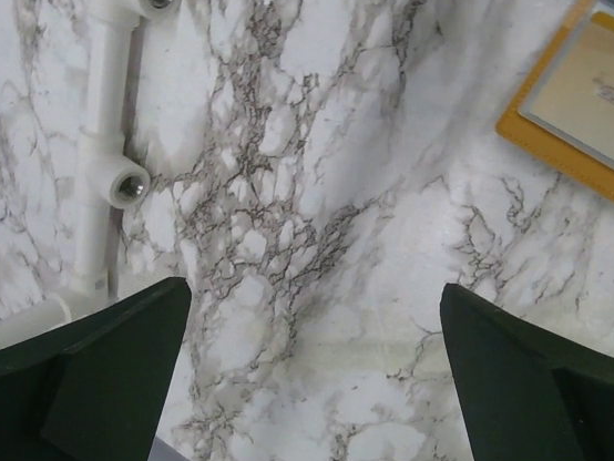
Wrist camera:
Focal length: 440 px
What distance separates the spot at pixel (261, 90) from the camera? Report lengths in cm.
It's roughly 30.4 cm from the lens.

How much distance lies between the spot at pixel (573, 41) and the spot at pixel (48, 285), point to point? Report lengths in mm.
It's about 539 mm.

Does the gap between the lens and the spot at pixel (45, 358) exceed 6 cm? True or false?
True.

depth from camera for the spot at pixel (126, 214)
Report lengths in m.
Roughly 0.405 m from the viewpoint.

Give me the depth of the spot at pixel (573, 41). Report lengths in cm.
About 20.7 cm from the camera.

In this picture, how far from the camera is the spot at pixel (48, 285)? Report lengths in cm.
Approximately 50.1 cm.

